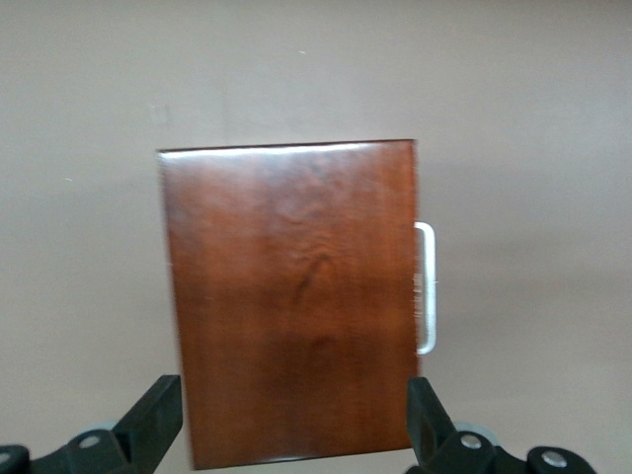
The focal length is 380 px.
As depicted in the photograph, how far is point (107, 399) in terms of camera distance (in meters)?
0.61

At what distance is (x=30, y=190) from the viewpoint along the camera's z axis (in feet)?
1.84

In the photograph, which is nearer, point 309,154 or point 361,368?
point 309,154

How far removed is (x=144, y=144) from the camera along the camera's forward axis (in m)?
0.57

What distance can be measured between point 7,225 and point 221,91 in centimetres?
37.6

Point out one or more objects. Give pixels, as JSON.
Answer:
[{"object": "handle", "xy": [429, 286]}]

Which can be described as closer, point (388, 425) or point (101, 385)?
point (388, 425)

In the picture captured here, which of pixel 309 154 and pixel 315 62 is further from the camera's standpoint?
pixel 315 62

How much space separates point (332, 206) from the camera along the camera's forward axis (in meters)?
0.39

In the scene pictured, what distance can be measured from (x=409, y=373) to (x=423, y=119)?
1.255ft

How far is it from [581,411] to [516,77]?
1.937 ft

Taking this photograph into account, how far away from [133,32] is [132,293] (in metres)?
0.39

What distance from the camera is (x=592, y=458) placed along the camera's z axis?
0.69m

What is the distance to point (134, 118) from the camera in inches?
22.06

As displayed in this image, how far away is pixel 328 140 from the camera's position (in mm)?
587

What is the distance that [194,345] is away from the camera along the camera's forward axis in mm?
398

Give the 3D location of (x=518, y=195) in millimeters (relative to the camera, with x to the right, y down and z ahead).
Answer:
(326, -76, 621)

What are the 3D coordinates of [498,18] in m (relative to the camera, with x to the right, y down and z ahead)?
(0.276, -0.344, 0.585)
